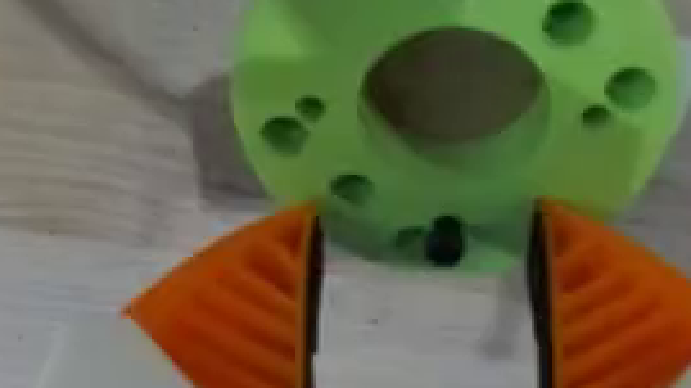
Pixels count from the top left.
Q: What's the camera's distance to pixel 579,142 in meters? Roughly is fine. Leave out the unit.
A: 0.19
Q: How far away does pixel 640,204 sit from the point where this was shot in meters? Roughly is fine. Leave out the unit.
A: 0.22
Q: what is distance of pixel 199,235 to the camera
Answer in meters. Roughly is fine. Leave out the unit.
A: 0.23
